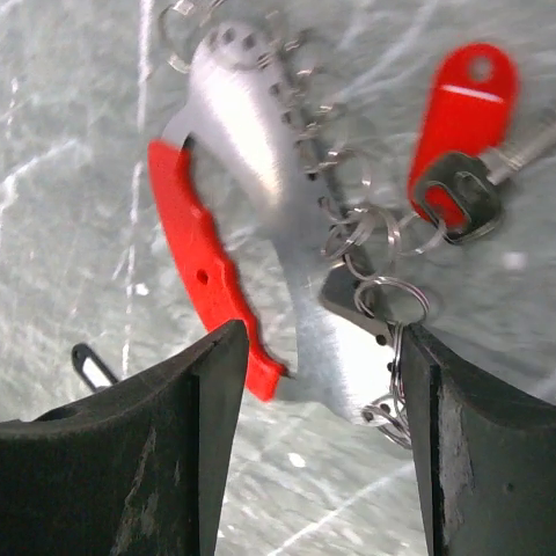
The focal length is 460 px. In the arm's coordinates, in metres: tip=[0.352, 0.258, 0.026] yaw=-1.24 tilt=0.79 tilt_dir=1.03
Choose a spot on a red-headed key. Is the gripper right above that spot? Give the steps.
Red-headed key: at (462, 110)
Spot straight below the gripper: (354, 311)
Error right in the picture: about 0.034 m
Error up in the picture: about 0.066 m
Picture right, in the arm's axes = (cos(yaw), sin(yaw)) = (cos(-1.24), sin(-1.24)) = (0.325, -0.946)
Picture up, in the arm's axes = (-sin(yaw), cos(yaw)) = (0.946, 0.325)
Move = error right * picture right + error up * picture up = 0.034 * (0.325, -0.946) + 0.066 * (0.946, 0.325) = (0.073, -0.011) m
Target = tip + move = (0.352, 0.258) + (0.073, -0.011) = (0.425, 0.247) m
Distance to move = sqrt(0.073^2 + (-0.011)^2) = 0.074 m
Lined up (within 0.02 m)? 0.074 >= 0.02, so no
